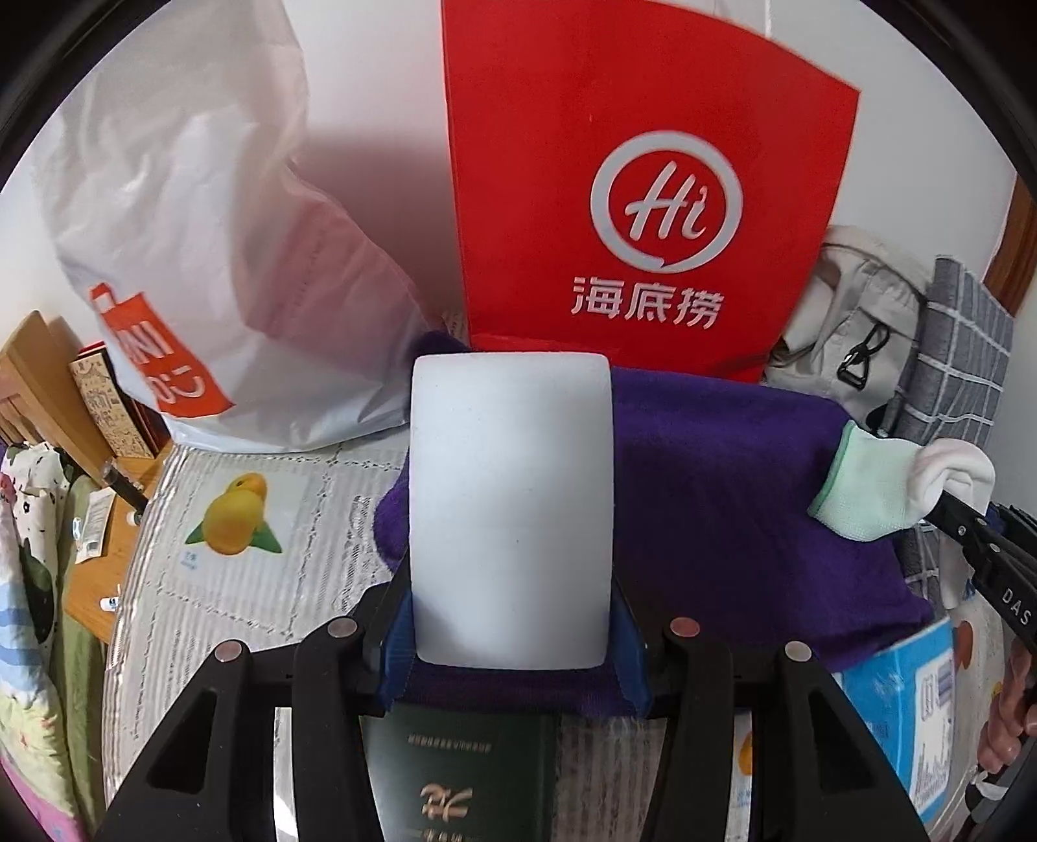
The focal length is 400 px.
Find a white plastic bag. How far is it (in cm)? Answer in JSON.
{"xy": [253, 317], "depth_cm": 13.8}
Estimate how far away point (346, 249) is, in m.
0.178
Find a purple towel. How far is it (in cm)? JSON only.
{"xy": [721, 466], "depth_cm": 25.2}
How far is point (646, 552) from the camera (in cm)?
21.9
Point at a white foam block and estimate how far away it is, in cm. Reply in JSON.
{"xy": [509, 434], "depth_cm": 9.5}
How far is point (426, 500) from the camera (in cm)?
9.5
